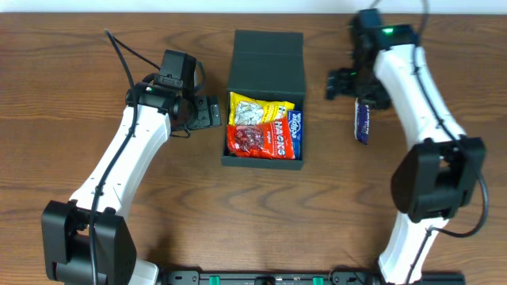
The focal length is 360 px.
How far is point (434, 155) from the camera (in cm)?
46.6
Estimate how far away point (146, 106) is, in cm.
54.0
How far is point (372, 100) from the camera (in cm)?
75.0
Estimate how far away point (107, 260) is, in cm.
42.5
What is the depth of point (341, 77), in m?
0.76
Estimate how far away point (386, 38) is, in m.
0.58
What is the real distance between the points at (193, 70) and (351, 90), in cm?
32.9
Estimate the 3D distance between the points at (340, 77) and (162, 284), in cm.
55.3
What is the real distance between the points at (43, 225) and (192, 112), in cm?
34.3
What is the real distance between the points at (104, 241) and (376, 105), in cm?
58.6
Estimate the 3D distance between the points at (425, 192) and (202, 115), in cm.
43.2
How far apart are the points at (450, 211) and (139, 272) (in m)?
0.50
